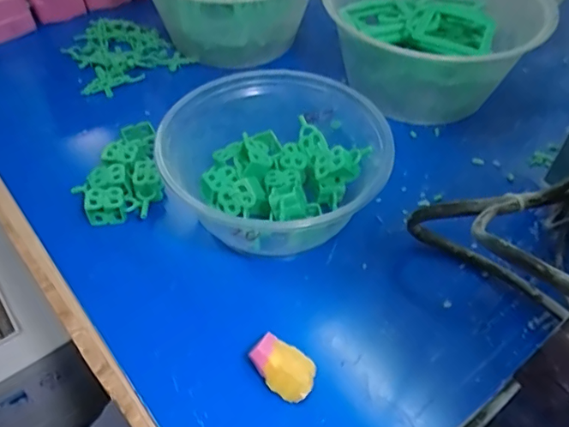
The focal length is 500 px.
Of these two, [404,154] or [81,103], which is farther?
[81,103]

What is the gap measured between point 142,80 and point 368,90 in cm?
19.0

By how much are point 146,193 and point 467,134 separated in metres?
0.24

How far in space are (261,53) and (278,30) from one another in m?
0.02

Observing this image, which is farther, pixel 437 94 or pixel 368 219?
pixel 437 94

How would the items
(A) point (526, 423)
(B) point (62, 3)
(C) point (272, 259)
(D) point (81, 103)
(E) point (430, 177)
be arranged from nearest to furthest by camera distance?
(A) point (526, 423)
(C) point (272, 259)
(E) point (430, 177)
(D) point (81, 103)
(B) point (62, 3)

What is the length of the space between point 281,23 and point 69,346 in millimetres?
333

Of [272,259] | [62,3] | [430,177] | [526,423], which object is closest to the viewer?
[526,423]

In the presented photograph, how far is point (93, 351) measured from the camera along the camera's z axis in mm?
274

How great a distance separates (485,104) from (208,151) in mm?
234

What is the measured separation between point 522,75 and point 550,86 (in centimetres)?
2.5

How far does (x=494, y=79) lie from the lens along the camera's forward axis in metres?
0.37

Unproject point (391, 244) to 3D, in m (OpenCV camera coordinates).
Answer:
(0.068, 0.020, 0.321)

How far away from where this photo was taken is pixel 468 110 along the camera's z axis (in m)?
0.39

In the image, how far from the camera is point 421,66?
352 mm

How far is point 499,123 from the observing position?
1.311 ft

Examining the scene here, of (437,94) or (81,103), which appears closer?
(437,94)

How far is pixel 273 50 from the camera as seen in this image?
442 millimetres

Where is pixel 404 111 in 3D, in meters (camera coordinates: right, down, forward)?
(0.095, -0.080, 0.399)

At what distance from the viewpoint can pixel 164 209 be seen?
0.35 meters

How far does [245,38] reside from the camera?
421 millimetres

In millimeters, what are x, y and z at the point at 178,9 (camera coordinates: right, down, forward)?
(-87, -169, 416)

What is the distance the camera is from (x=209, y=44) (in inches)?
16.65
